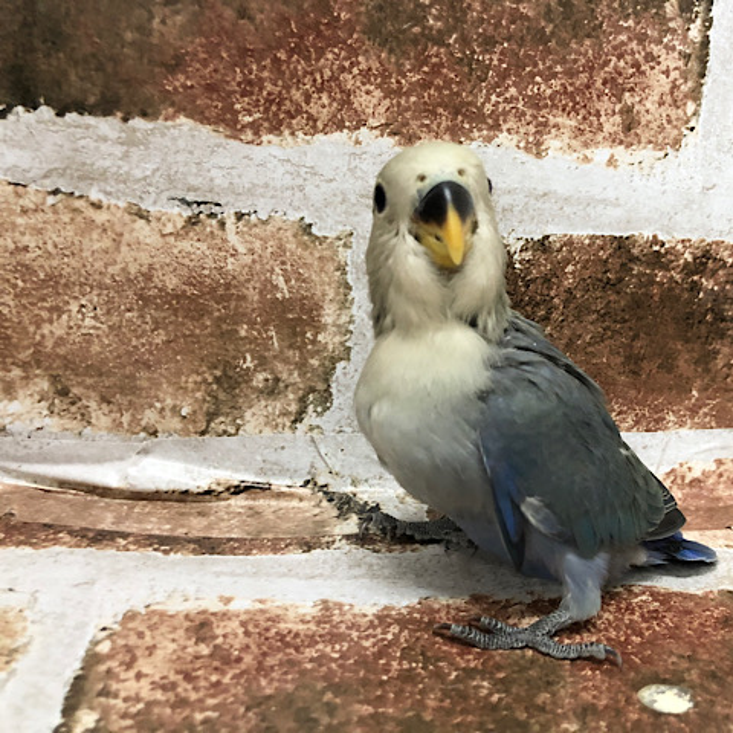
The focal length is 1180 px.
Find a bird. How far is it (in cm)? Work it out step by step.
Location: (497, 411)
Edge pixels: (382, 168), (616, 663)
Size in the image = √((616 - 382)² + (663 - 168)²) = 548 px
Real size ≈ 11.0 cm
Distance from the camera = focal length × real size / size in the image = 1180 × 11.0 / 548 = 23.7 cm
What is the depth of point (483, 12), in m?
0.27
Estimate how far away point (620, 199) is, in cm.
27.9
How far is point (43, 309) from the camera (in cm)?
26.9
